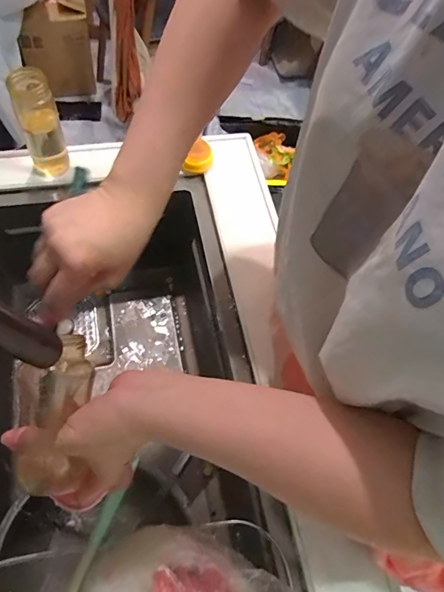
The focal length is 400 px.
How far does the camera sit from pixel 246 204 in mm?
766

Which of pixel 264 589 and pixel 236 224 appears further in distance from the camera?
pixel 236 224

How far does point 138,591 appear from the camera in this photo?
371 millimetres

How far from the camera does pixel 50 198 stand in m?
0.63

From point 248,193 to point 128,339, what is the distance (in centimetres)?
34.9

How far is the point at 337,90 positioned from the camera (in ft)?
0.81

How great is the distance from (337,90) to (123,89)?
4.959 ft

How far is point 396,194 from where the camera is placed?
0.24 meters

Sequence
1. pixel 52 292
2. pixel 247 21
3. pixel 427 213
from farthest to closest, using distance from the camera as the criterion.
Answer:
pixel 247 21 → pixel 52 292 → pixel 427 213

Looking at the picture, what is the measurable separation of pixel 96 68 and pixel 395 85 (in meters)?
1.99

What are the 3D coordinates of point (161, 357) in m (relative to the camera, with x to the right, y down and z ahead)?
(-0.115, 0.116, 0.744)

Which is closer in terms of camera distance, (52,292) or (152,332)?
(52,292)

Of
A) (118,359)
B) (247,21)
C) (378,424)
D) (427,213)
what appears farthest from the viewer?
(118,359)

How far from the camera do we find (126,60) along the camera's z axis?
1.46m

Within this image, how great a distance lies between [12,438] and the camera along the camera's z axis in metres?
0.30

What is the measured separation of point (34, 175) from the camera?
0.62m

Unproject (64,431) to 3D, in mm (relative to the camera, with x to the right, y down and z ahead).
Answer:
(-124, 107, 300)

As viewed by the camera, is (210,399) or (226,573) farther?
(226,573)

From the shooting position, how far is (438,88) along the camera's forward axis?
20.6cm

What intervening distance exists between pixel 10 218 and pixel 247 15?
0.46 metres

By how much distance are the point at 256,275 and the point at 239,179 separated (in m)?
0.24

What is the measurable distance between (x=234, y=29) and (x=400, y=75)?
0.664 ft

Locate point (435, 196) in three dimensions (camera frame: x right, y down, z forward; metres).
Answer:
(0.088, -0.041, 0.182)
